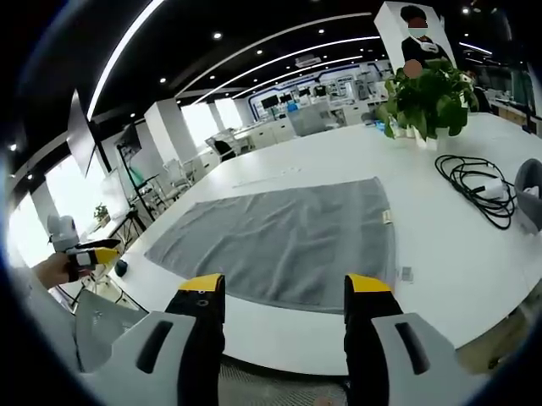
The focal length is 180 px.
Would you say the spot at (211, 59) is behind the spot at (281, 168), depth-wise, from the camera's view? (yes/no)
Yes
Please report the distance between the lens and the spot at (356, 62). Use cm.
476.3
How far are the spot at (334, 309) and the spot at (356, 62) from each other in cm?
746.1
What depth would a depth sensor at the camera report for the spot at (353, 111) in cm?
230.2
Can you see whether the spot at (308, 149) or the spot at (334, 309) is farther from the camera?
spot at (308, 149)
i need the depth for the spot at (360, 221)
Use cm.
31.4
